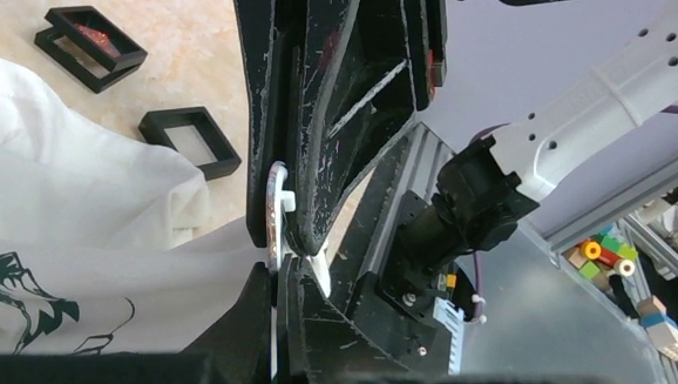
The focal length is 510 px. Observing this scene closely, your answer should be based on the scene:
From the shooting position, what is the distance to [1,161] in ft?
1.02

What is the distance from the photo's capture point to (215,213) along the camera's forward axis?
429 mm

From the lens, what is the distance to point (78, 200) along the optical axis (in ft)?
1.13

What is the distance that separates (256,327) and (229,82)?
507 millimetres

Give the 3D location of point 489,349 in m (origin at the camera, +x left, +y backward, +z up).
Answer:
(-0.164, -0.573, -0.174)

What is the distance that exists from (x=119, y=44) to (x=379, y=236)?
33.2 cm

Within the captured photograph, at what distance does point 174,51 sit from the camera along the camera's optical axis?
53.4 centimetres

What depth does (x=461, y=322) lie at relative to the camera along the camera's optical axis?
56.8 centimetres

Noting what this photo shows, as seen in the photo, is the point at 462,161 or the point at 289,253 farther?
the point at 462,161

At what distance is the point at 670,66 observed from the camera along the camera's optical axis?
16.47 inches

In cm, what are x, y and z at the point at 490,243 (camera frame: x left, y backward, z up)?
(-14.6, -51.2, -5.1)

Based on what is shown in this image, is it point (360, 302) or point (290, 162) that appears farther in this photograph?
point (360, 302)

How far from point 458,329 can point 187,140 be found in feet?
1.13

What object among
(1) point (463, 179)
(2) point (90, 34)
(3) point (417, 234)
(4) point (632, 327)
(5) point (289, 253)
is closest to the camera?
(5) point (289, 253)

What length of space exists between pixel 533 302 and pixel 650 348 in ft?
1.03

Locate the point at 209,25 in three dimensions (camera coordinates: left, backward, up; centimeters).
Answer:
(16.0, -61.3, 20.4)

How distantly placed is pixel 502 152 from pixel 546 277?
0.37m

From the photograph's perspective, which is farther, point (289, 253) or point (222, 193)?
point (222, 193)

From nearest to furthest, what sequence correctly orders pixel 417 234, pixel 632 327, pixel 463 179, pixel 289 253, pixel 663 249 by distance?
pixel 289 253
pixel 463 179
pixel 417 234
pixel 632 327
pixel 663 249

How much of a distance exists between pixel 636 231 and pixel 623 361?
1.869 feet

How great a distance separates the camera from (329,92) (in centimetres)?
15.5

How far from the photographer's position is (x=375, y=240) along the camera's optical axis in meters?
0.57

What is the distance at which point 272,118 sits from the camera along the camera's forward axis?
154 mm
